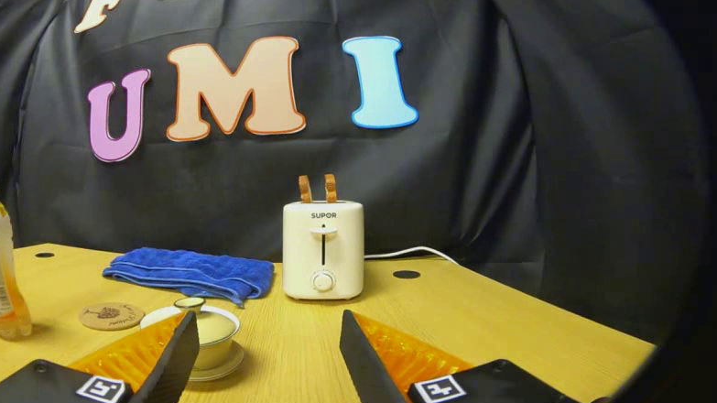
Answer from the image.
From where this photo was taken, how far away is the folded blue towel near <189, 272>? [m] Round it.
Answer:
Maybe 0.44 meters.
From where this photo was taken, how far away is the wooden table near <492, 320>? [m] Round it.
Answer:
Maybe 0.35 meters.
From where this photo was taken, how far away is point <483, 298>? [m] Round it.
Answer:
Maybe 0.45 meters.
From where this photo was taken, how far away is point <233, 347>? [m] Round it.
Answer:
Maybe 0.24 meters.
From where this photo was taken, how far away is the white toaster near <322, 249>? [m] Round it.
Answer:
Maybe 0.44 meters.
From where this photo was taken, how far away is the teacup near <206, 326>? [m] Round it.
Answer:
Maybe 0.21 meters.
